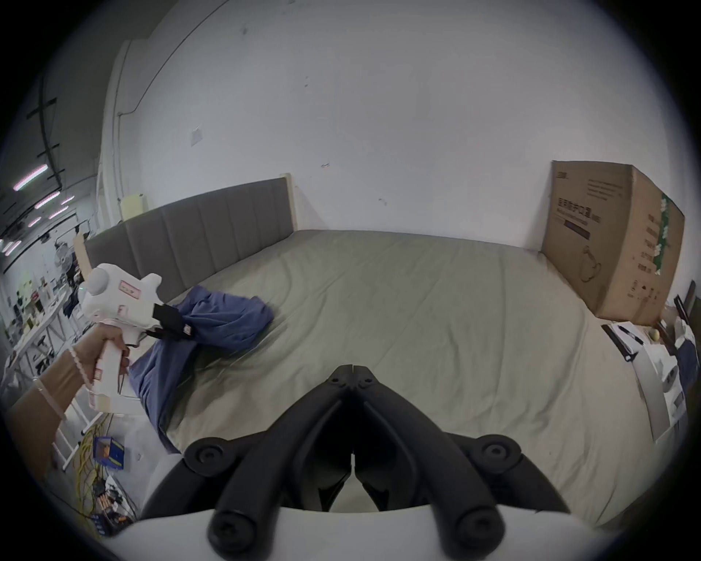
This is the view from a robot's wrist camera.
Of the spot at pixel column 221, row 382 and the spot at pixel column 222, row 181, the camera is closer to the spot at pixel column 221, row 382.
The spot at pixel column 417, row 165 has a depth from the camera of 35.5 in.
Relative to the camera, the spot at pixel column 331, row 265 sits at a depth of 29.5 in.
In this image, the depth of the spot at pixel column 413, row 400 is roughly 11.1 in.
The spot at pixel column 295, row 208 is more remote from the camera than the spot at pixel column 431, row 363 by 36.7 in.
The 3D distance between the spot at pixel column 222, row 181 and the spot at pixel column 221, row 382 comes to 66.0 in.
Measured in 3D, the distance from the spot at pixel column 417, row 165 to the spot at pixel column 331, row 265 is 26.6 in.
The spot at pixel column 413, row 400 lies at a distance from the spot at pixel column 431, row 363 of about 3.3 in.
